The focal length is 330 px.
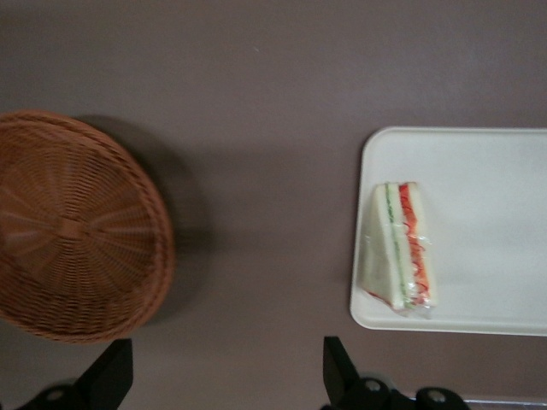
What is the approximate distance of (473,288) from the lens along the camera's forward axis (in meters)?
0.42

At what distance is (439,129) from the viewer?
1.214ft

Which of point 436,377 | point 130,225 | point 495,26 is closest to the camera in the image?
point 495,26

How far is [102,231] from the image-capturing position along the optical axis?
42.7 cm

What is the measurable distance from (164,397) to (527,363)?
524 mm

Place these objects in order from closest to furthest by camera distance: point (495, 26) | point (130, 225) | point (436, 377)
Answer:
point (495, 26)
point (130, 225)
point (436, 377)

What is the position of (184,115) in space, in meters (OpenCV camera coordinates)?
(-0.108, -0.111, 0.391)

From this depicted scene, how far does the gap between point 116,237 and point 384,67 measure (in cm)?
38.3

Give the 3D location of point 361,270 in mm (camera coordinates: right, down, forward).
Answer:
(109, 78, 425)

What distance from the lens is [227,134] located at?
39.4cm

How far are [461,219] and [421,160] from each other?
9.1 centimetres

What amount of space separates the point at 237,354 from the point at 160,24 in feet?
1.43

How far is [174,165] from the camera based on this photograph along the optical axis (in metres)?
0.41

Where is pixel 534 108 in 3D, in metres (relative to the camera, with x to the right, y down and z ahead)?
(0.285, -0.111, 0.363)

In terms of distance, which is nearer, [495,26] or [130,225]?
[495,26]

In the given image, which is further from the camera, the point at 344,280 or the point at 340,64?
the point at 344,280

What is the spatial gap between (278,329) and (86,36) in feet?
1.42

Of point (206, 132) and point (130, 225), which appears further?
point (130, 225)

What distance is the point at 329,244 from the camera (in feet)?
1.39

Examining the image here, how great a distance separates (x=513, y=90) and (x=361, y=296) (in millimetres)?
296

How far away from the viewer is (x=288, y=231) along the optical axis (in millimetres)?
422

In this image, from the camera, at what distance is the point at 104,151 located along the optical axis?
13.87 inches

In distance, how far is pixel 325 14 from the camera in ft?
1.16
